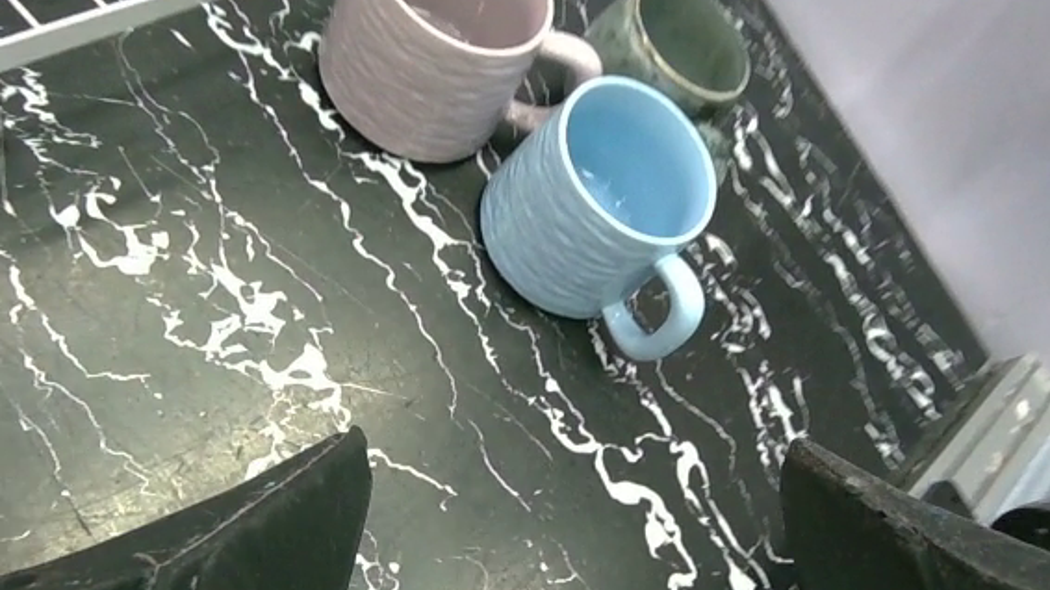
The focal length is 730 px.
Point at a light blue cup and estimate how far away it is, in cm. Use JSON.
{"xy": [600, 229], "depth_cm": 33.2}
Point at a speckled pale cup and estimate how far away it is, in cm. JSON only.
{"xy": [401, 88], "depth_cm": 33.9}
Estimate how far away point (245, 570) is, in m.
0.10
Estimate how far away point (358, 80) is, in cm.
34.6
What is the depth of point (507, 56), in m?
0.33
